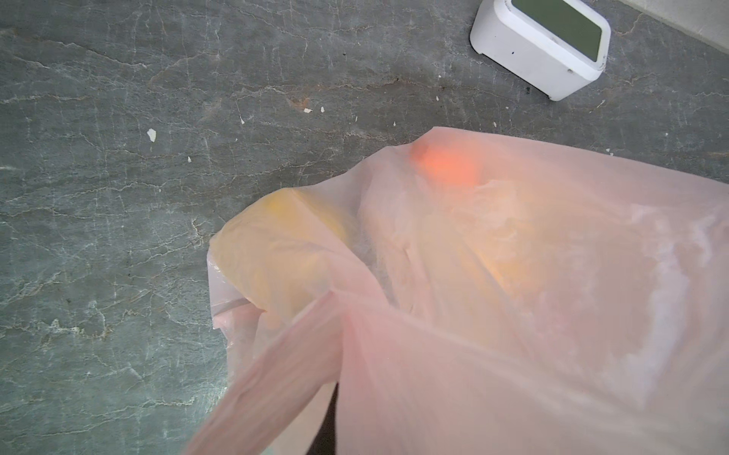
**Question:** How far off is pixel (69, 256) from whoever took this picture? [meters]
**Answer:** 0.193 m

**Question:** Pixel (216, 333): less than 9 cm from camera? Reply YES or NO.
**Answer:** NO

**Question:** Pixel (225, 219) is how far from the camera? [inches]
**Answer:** 8.6 in

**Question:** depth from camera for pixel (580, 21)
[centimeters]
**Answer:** 26.8 cm

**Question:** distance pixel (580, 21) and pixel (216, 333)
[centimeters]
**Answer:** 45.1 cm

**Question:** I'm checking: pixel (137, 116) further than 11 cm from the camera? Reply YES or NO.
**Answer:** YES

